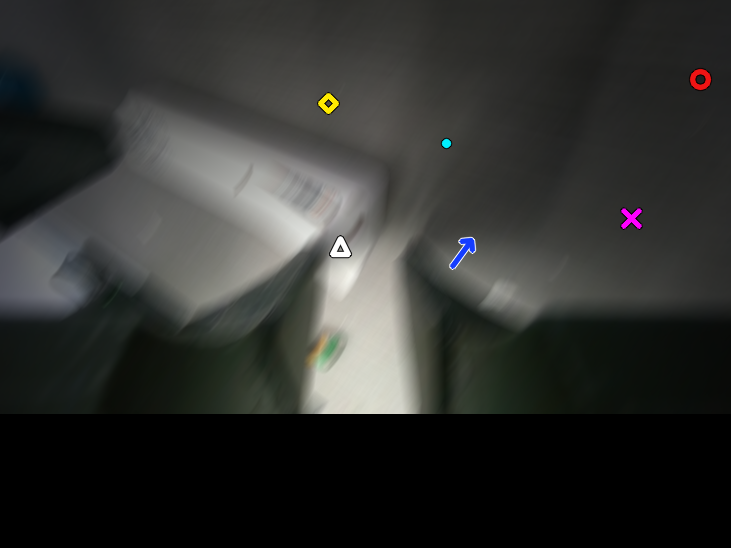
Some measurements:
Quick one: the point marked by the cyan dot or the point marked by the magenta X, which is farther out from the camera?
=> The point marked by the cyan dot
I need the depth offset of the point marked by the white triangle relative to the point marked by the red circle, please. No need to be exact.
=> 6 cm
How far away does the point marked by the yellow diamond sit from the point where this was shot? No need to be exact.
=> 14 cm
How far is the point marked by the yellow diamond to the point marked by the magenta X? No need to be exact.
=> 11 cm
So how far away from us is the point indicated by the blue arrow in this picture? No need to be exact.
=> 14 cm
